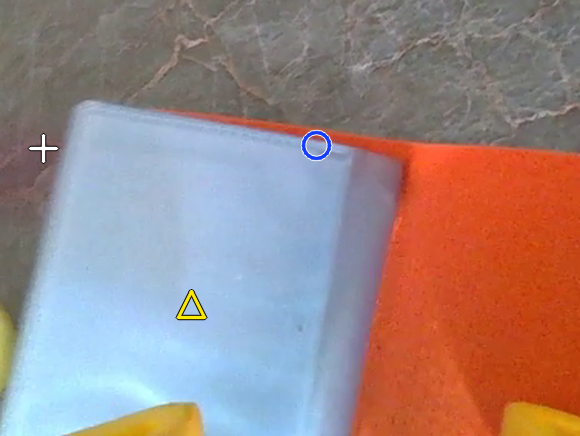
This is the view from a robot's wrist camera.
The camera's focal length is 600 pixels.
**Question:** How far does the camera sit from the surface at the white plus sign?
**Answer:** Roughly 219 mm from the viewpoint.

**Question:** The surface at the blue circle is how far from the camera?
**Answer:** Around 107 mm.

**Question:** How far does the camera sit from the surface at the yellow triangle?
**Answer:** Close to 111 mm.

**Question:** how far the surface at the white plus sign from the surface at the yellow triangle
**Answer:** Straight line: 134 mm.

